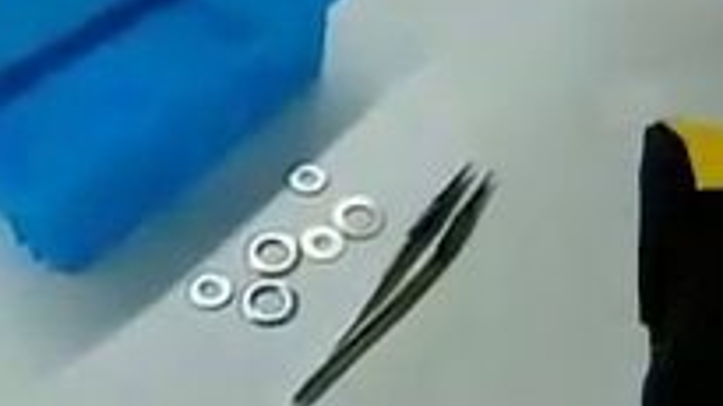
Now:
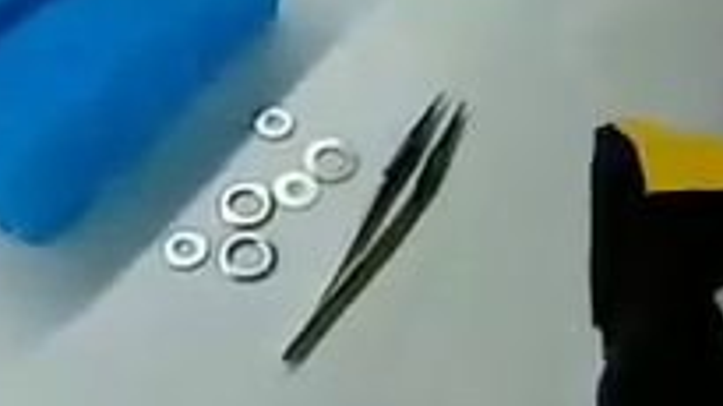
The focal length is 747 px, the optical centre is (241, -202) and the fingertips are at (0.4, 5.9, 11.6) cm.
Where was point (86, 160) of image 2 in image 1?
[124, 198]
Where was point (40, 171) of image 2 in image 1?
[79, 205]
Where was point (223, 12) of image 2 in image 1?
[269, 68]
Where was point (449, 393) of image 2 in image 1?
out of view
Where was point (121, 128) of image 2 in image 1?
[161, 171]
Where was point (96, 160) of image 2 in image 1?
[134, 199]
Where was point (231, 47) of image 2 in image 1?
[273, 103]
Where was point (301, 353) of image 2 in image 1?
[311, 397]
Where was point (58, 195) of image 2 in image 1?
[93, 230]
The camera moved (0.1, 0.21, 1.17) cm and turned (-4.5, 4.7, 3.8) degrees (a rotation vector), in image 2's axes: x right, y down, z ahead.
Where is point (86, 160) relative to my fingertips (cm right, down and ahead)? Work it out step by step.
Same point in image 1: (124, 198)
Lens distortion: too large to triangulate
Depth ≈ 22.2 cm
Right of the camera ≈ -5.1 cm
Down from the camera ≈ 12.0 cm
Offset = (right, down, depth) − fingertips = (-5.1, 12.0, 22.2) − (0.4, 5.9, 11.6) = (-5.5, 6.1, 10.6) cm
Between the fingers? no
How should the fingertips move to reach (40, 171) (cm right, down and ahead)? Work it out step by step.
Same point in image 1: (79, 205)
Lens distortion: too large to triangulate
Depth ≈ 20.2 cm
Right of the camera ≈ -6.1 cm
Down from the camera ≈ 11.4 cm
Offset = (right, down, depth) − fingertips = (-6.1, 11.4, 20.2) − (0.4, 5.9, 11.6) = (-6.5, 5.5, 8.6) cm
Between the fingers? no
